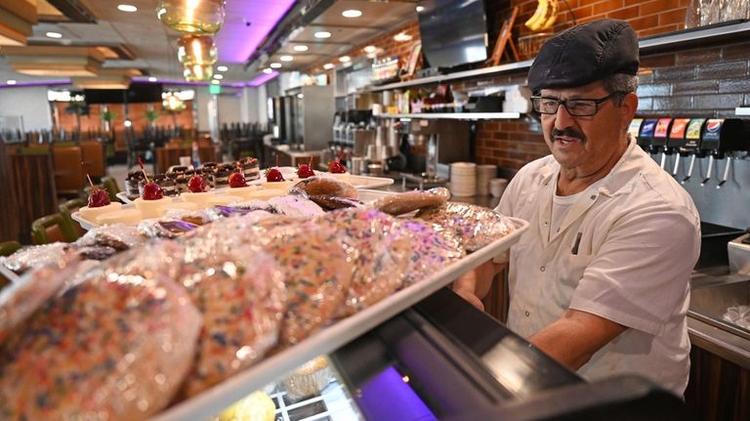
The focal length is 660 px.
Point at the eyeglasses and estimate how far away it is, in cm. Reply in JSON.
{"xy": [570, 105], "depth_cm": 122.5}
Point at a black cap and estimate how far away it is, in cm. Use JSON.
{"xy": [585, 55], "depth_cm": 115.3}
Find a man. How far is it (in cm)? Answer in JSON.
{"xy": [597, 222], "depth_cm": 120.9}
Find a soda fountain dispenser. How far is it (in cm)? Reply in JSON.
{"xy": [722, 144], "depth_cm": 184.2}
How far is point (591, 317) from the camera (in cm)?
105.7
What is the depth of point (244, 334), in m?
0.625
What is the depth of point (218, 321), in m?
0.632
